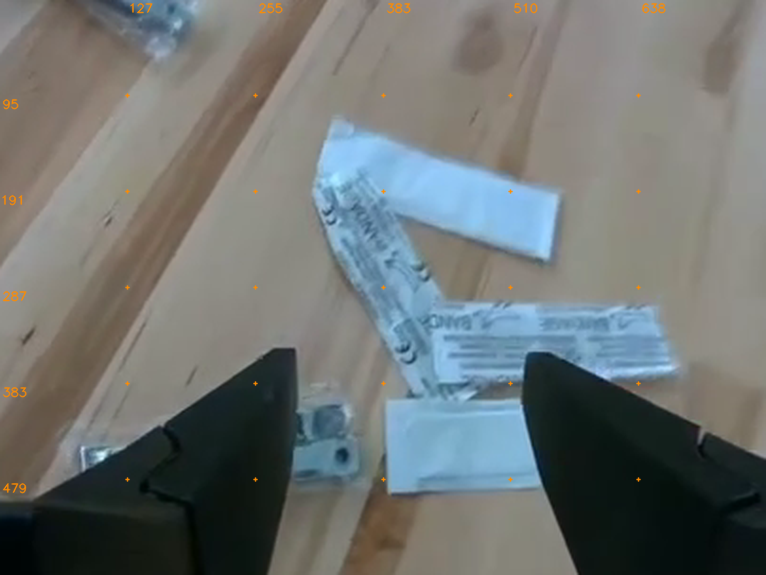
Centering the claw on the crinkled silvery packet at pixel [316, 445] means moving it 2 centimetres left and 5 centimetres down.
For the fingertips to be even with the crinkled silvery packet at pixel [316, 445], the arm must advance 6 centimetres.
